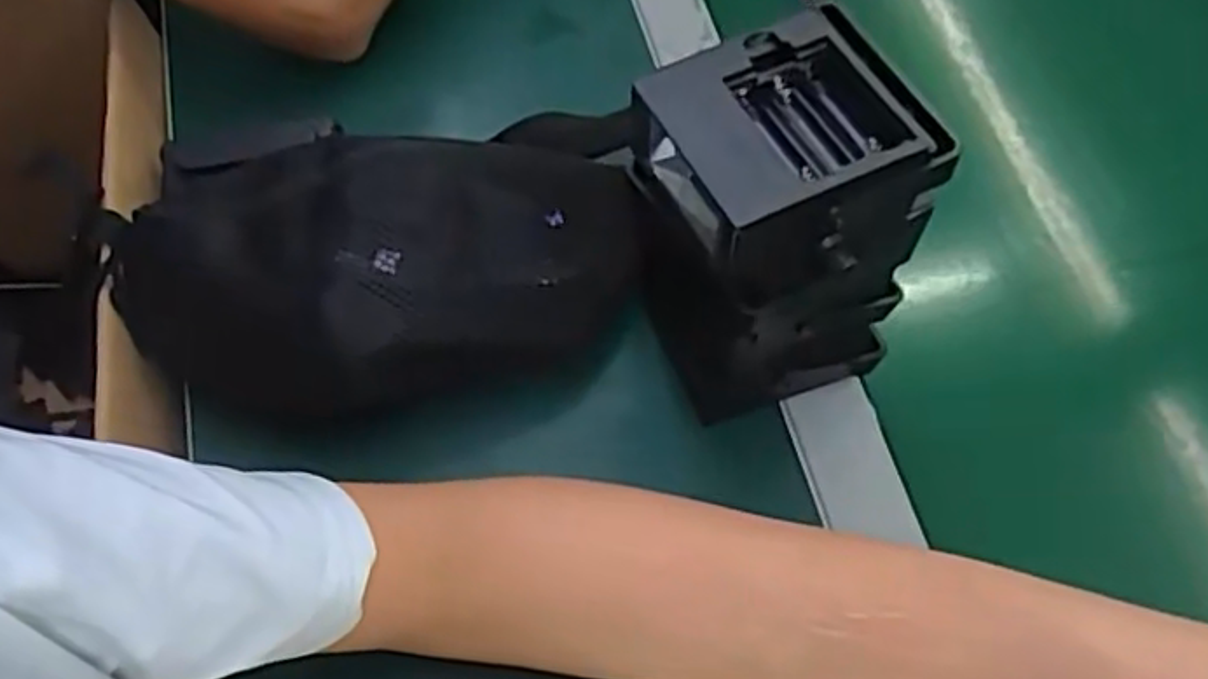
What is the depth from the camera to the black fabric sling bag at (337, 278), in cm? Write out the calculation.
Edges: (111, 303), (639, 216)
Real size across the view ≈ 27.4 cm
Size in pixels = sqrt((639 - 111)^2 + (303 - 216)^2) = 535 px
Focal length ≈ 1020 px
Depth = focal length * real size / size in pixels = 1020 * 27.4 / 535 = 52.2 cm
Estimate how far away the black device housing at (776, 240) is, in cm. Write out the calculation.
Edges: (797, 13), (794, 396)
Real size across the view ≈ 16.7 cm
Size in pixels = sqrt((797 - 794)^2 + (396 - 13)^2) = 383 px
Depth = focal length * real size / size in pixels = 1020 * 16.7 / 383 = 44.5 cm
